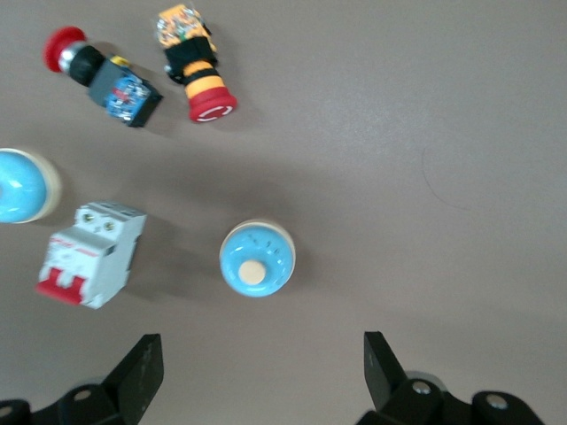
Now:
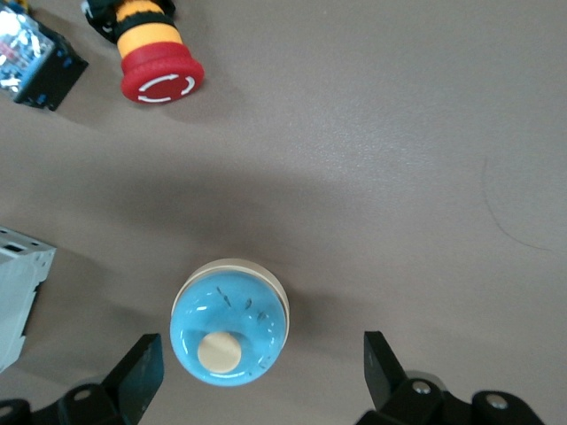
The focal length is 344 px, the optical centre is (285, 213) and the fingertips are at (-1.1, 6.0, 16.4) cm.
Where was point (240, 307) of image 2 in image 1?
[263, 246]
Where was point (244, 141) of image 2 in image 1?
[263, 142]
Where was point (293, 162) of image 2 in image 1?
[295, 155]
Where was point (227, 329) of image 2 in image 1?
[256, 259]
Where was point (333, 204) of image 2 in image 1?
[322, 181]
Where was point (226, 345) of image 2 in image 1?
[255, 268]
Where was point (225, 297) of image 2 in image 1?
[254, 240]
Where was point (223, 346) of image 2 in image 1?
[254, 268]
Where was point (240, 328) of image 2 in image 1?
[264, 258]
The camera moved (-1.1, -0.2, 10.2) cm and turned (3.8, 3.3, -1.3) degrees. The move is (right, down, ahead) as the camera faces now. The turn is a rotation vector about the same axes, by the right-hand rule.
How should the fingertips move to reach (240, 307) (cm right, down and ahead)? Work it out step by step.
Match in image 1: (263, 246)
Lens distortion: small
With the camera's turn undone = (263, 246) rotated by (-3.8, -3.3, 1.3) degrees = (242, 269)
Parallax in y = 269 - 307 = -38 px
Pixels from centre = 269 - 213 = 56 px
Depth = (focal length * move down - pixels from centre * move ahead) / parallax = (344 * (-0.2) - 56 * 10.2) / (-38) = (-68.8 - 571.2) / (-38) = -640 / (-38) = 16.8 cm
Right of the camera = (x - centre x) * depth / focal length = (240 - 285) * 16.8 / 344 = -2.2 cm
Down from the camera = (y - centre y) * depth / focal length = (307 - 213) * 16.8 / 344 = 4.6 cm
From the fingertips = (right, down, depth) - fingertips = (-2.2, 4.6, 16.8) - (-1.1, 6.0, 16.4) = (-1.1, -1.4, 0.4) cm
Between the fingers? maybe
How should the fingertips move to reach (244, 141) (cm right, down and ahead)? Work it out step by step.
Match in image 1: (263, 142)
Lens distortion: small
With the camera's turn undone = (263, 142) rotated by (-3.8, -3.3, 1.3) degrees = (245, 164)
Parallax in y = 164 - 141 = 23 px
Pixels from centre = 164 - 213 = -49 px
Depth = (focal length * move down - pixels from centre * move ahead) / parallax = (344 * (-0.2) - (-49) * 10.2) / 23 = (-68.8 - (-499.8)) / 23 = 431 / 23 = 18.7 cm
Right of the camera = (x - centre x) * depth / focal length = (244 - 285) * 18.7 / 344 = -2.2 cm
Down from the camera = (y - centre y) * depth / focal length = (141 - 213) * 18.7 / 344 = -3.9 cm
From the fingertips = (right, down, depth) - fingertips = (-2.2, -3.9, 18.7) - (-1.1, 6.0, 16.4) = (-1.1, -9.9, 2.3) cm
Between the fingers? no
